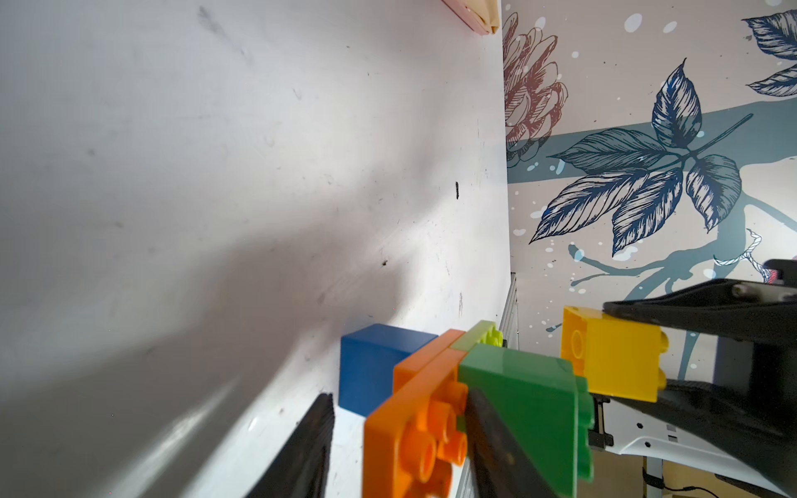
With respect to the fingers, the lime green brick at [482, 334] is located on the right.
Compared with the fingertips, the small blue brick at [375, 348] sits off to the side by 10 mm left.
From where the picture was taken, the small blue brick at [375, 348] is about 128 mm away.
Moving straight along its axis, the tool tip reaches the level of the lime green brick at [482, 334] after 48 mm.
